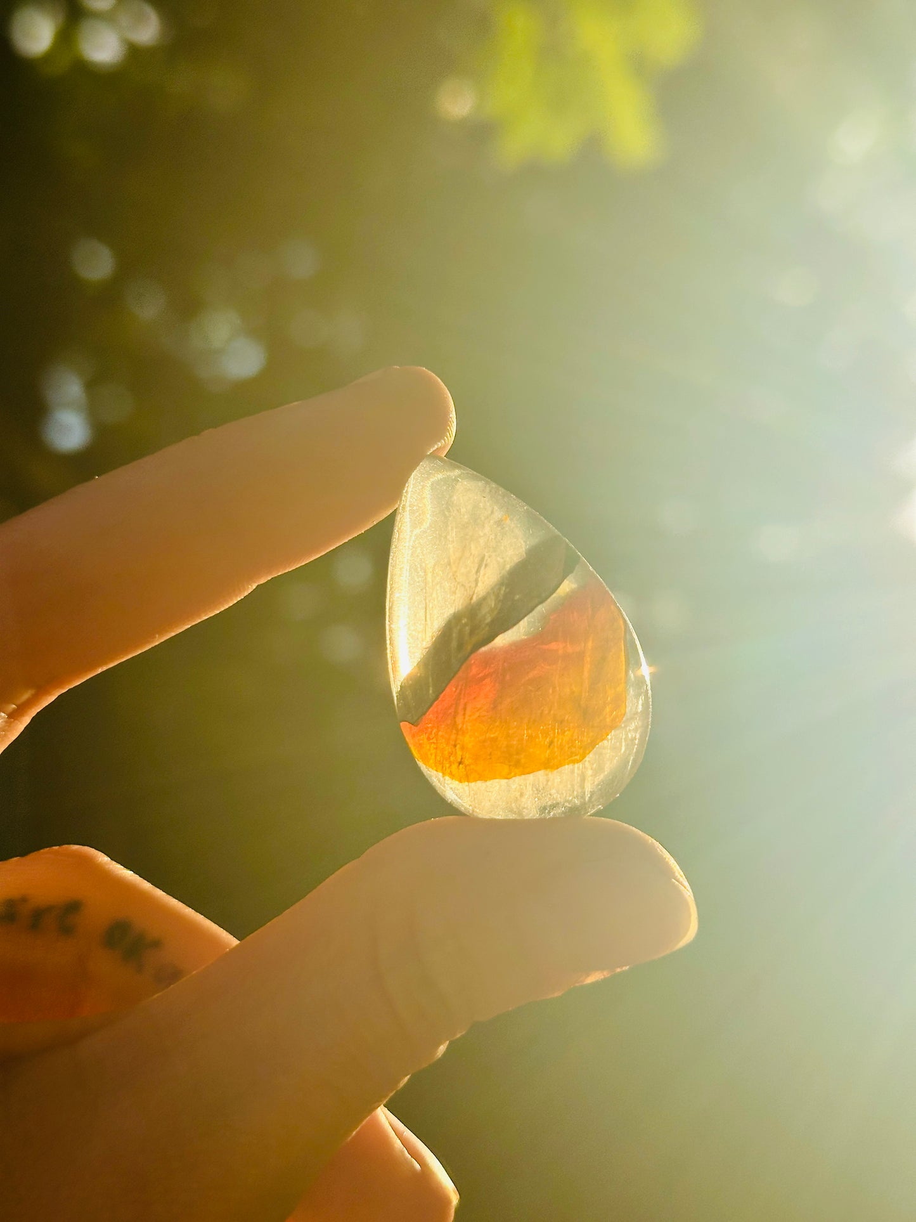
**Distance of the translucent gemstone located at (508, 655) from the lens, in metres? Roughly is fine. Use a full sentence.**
The estimated depth of the translucent gemstone located at (508, 655) from the camera is 0.09 metres.

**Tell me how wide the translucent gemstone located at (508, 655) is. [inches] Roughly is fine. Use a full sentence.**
The span of the translucent gemstone located at (508, 655) from edge to edge is 1 inch.

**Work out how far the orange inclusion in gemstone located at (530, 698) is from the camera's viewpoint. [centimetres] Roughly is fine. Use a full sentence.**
From where the picture was taken, the orange inclusion in gemstone located at (530, 698) is about 8 centimetres away.

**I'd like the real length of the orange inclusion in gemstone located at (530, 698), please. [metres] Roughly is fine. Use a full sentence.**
Taking its longest dimension, the orange inclusion in gemstone located at (530, 698) measures about 0.02 metres.

